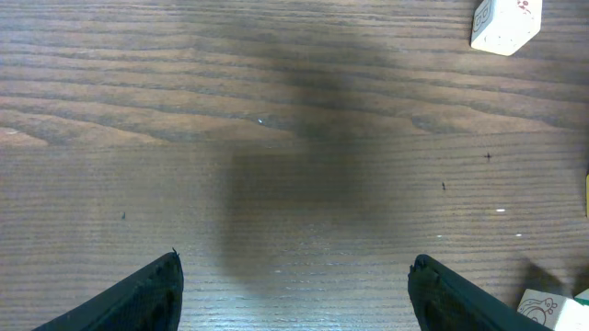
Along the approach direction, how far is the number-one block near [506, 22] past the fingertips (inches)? 5.5
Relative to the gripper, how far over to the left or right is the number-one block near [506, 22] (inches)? right by 5.3
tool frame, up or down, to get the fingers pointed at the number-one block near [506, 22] up
